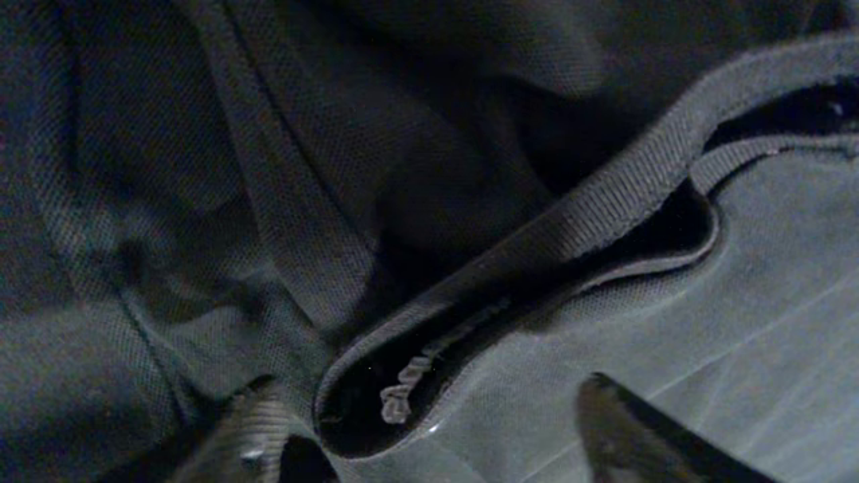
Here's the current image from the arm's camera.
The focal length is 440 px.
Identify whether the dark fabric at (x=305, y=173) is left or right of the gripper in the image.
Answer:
Left
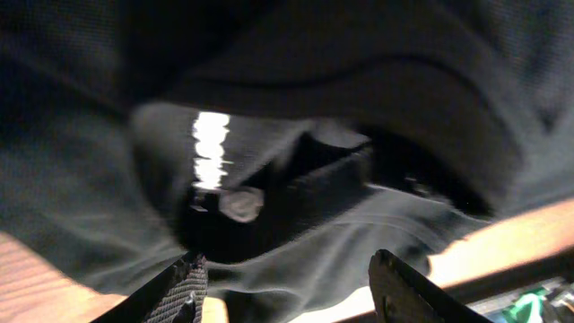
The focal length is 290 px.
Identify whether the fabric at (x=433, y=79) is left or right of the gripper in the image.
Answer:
Right
